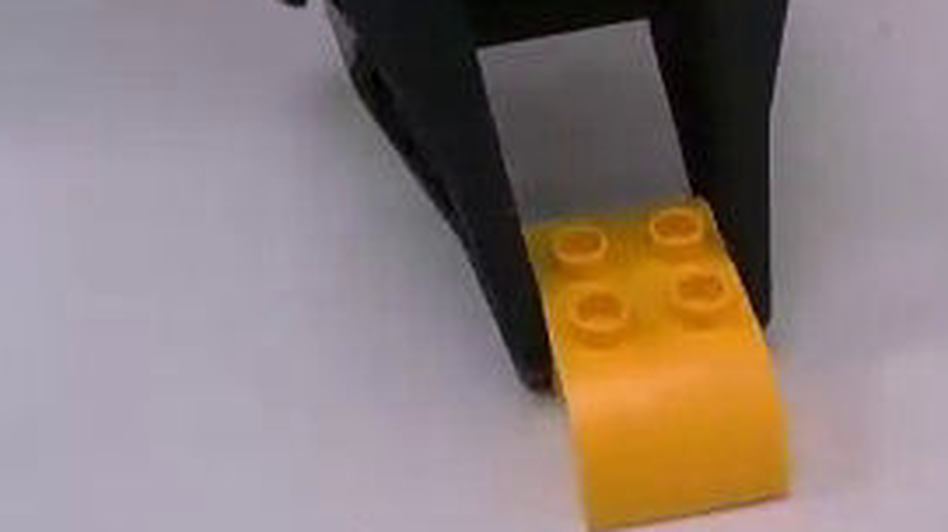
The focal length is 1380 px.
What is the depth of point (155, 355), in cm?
24.0
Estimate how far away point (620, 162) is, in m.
0.274
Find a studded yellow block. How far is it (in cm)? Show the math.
Location: (662, 369)
Edge pixels: (556, 382), (762, 339)
Span in pixels = sqrt((762 - 556)**2 + (382 - 339)**2) = 210 px
Real span ~ 3.2 cm
Distance = focal length * real span / span in pixels = 1380 * 3.2 / 210 = 21.0 cm
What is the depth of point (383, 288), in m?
0.250
